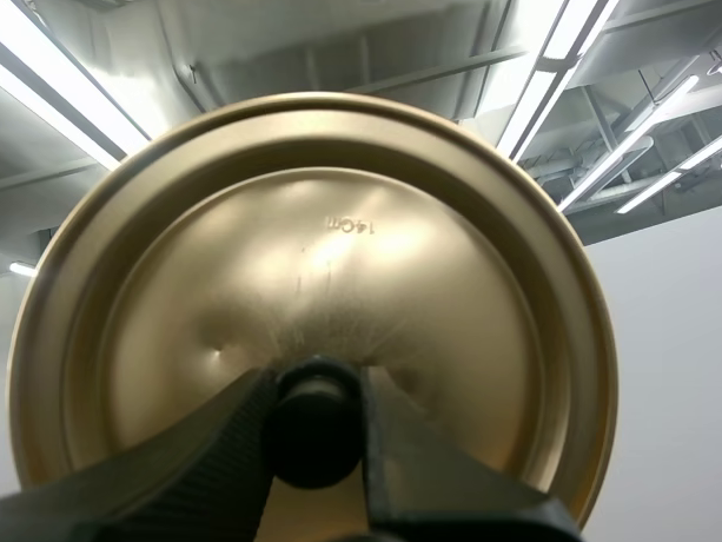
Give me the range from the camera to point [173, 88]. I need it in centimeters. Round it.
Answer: 195 cm
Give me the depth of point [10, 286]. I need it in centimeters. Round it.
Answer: 346 cm
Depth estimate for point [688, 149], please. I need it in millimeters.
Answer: 3990 mm
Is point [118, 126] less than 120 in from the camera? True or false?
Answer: true
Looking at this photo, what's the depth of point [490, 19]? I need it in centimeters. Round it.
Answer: 194 cm
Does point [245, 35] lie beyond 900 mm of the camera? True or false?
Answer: true
